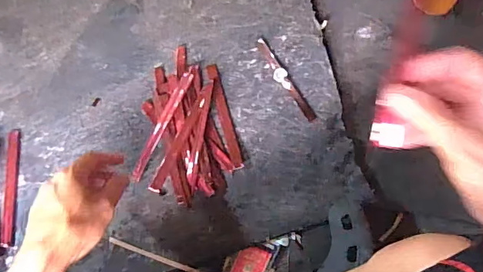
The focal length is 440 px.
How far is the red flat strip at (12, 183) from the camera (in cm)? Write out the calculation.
Endpoints: (13, 129), (6, 251)
Physical size ≈ 15.3 cm
Size in the image = √((13 - 6)² + (251 - 129)²) = 122 px
Distance = focal length · physical size / size in the image = 440 · 15.3 / 122 = 55.2 cm
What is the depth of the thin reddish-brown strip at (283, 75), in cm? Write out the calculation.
Endpoints: (257, 41), (312, 122)
Physical size ≈ 12.8 cm
Size in the image = √((312 - 257)² + (122 - 41)²) = 98 px
Distance = focal length · physical size / size in the image = 440 · 12.8 / 98 = 57.5 cm
